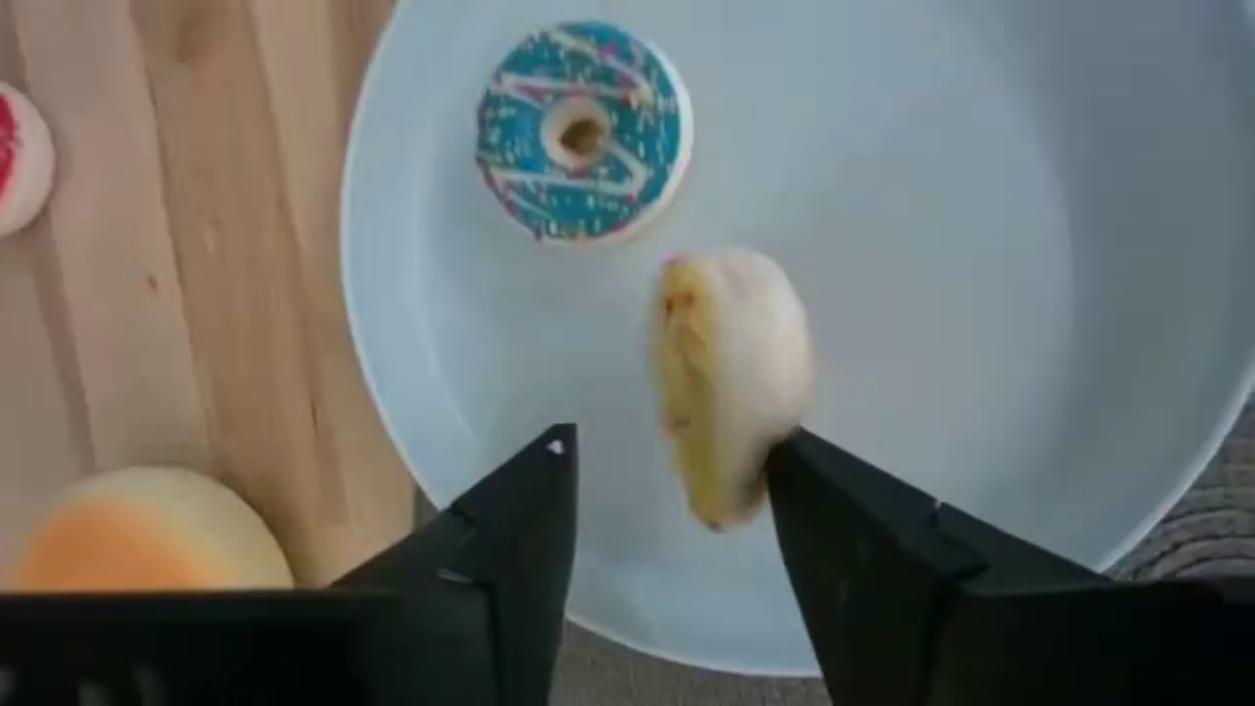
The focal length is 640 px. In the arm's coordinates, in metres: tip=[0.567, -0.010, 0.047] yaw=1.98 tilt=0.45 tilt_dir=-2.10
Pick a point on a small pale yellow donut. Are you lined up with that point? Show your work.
Small pale yellow donut: pixel (730, 403)
Going straight down, the gripper lands at: (686, 460)
Gap right in the picture ≈ 0.008 m
Gap up in the picture ≈ 0.011 m
Picture right, in the arm's axes = (cos(yaw), sin(yaw)) = (cos(1.98), sin(1.98)) = (-0.398, 0.917)
Picture up, in the arm's axes = (-sin(yaw), cos(yaw)) = (-0.917, -0.398)
Move = gap right · picture right + gap up · picture up = 0.008 · (-0.398, 0.917) + 0.011 · (-0.917, -0.398) = (-0.013, 0.003) m
Goal = tip + move = (0.567, -0.010) + (-0.013, 0.003) = (0.554, -0.007) m
Length of the move = √((-0.013)² + 0.003²) = 0.013 m
Lined up (within 0.02 m)? 0.013 < 0.02, so yes
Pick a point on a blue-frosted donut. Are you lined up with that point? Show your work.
Blue-frosted donut: pixel (579, 128)
Going straight down, the gripper lands at: (686, 460)
Gap right in the picture ≈ -0.027 m
Gap up in the picture ≈ 0.066 m
Picture right, in the arm's axes = (cos(yaw), sin(yaw)) = (cos(1.98), sin(1.98)) = (-0.398, 0.917)
Picture up, in the arm's axes = (-sin(yaw), cos(yaw)) = (-0.917, -0.398)
Move = gap right · picture right + gap up · picture up = -0.027 · (-0.398, 0.917) + 0.066 · (-0.917, -0.398) = (-0.050, -0.051) m
Goal = tip + move = (0.567, -0.010) + (-0.050, -0.051) = (0.517, -0.061) m
Length of the move = √((-0.050)² + (-0.051)²) = 0.071 m
Lined up (within 0.02 m)? 0.071 ≥ 0.02, so no
